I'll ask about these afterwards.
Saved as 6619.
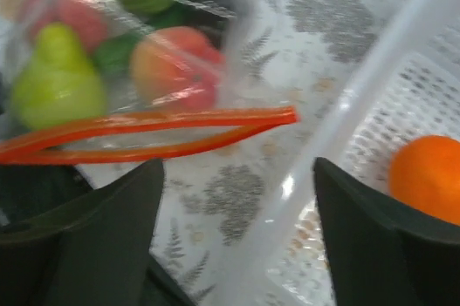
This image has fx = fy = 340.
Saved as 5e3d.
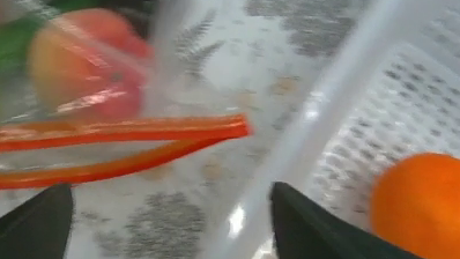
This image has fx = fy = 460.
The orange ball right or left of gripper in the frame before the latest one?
Right
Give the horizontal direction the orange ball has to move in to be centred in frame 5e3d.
Left
